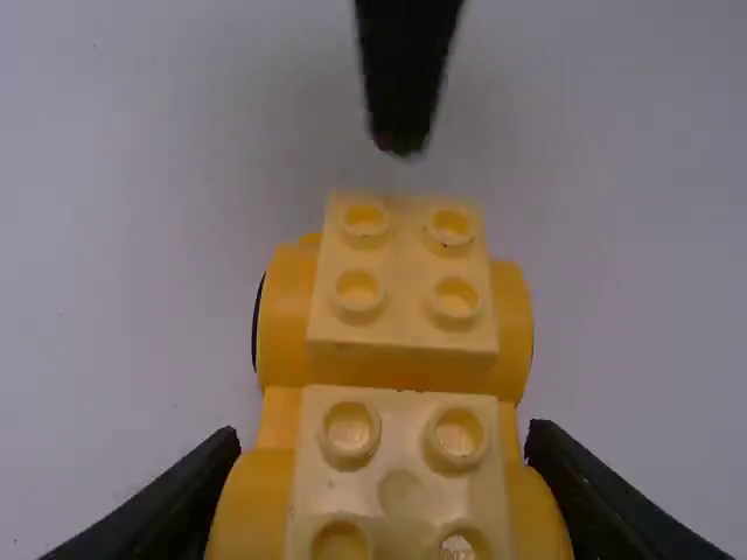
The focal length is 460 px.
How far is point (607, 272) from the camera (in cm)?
14.1
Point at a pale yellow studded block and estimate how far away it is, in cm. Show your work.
Location: (400, 478)
Opposite edges: (294, 472), (502, 472)
Apparent size = 502 - 294 = 208 px
Actual size ~ 3.2 cm
Distance = focal length * actual size / apparent size = 460 * 3.2 / 208 = 7.1 cm
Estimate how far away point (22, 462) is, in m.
0.10
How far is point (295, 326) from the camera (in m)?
0.09
